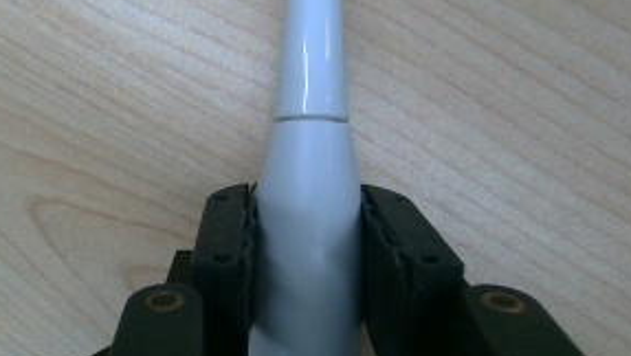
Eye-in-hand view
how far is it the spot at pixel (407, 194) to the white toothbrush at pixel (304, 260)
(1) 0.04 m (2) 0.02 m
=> (1)
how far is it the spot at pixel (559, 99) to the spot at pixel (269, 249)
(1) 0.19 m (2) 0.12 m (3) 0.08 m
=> (3)
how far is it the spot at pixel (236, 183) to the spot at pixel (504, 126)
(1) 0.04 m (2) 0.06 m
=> (2)
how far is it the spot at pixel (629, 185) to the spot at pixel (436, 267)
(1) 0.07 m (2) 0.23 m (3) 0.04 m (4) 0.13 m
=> (1)
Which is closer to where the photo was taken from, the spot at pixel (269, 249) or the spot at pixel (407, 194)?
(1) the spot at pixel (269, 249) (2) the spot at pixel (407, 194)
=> (1)
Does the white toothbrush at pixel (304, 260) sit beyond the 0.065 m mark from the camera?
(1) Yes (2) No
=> (1)
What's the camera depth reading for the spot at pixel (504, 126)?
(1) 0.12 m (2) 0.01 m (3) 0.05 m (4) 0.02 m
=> (1)
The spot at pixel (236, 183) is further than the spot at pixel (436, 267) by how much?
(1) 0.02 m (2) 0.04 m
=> (2)
